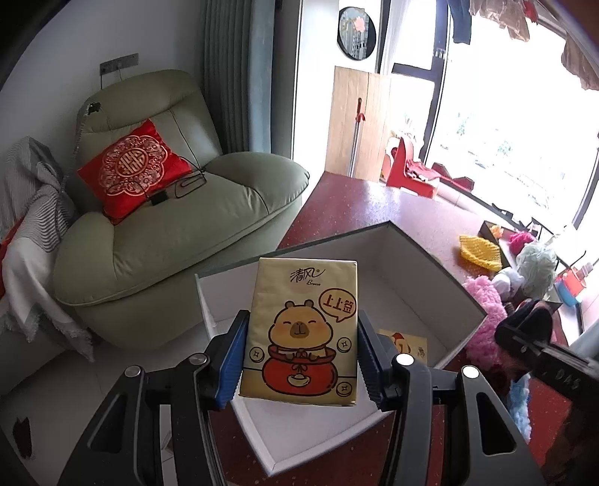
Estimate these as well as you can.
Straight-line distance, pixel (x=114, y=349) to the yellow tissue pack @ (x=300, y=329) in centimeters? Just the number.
98.5

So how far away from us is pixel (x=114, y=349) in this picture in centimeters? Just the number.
64.1

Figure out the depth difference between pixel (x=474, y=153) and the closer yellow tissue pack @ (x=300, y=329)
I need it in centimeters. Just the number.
148.8

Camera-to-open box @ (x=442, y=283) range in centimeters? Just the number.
26.0

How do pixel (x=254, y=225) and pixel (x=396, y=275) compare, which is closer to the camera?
pixel (x=396, y=275)

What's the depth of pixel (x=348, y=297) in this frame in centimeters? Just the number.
10.8

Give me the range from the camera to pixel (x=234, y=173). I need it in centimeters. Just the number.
82.5

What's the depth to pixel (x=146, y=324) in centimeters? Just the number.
57.5

